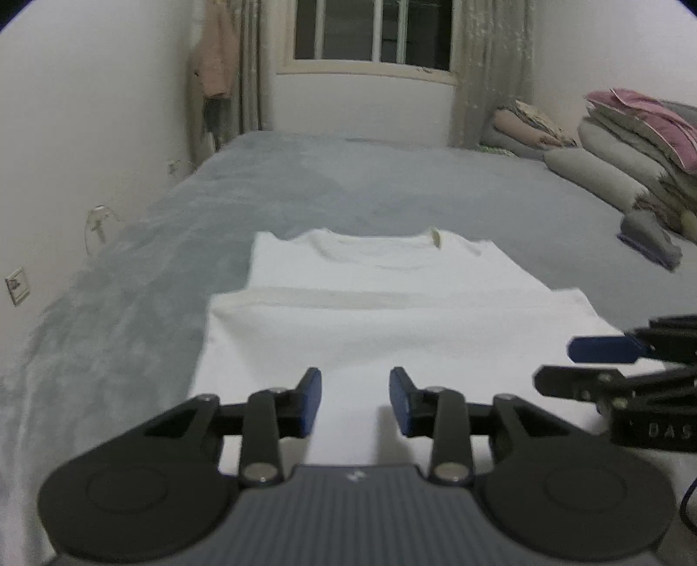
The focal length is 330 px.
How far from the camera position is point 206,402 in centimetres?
9.1

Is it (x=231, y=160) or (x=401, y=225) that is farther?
(x=231, y=160)

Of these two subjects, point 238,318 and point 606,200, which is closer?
point 238,318

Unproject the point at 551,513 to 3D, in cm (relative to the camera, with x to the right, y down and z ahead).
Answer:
(3.5, 3.8, 4.1)

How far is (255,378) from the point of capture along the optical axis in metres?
0.17

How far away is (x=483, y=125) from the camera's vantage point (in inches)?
83.05

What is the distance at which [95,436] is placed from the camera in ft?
0.43

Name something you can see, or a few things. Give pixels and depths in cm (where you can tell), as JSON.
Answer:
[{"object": "grey bed cover", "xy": [391, 186], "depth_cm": 50.7}, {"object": "white T-shirt", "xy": [391, 313]}]

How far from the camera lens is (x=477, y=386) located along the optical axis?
0.572 ft

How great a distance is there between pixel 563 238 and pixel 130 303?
513 mm

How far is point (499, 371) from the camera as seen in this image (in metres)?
0.18

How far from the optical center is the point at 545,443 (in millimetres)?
62

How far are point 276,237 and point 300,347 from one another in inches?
7.20

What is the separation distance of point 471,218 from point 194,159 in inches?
84.99

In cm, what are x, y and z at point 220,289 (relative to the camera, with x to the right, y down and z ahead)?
(-11.4, -0.9, 25.8)

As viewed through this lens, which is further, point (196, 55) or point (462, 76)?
point (462, 76)

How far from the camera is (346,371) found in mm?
183

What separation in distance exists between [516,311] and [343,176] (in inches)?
16.86
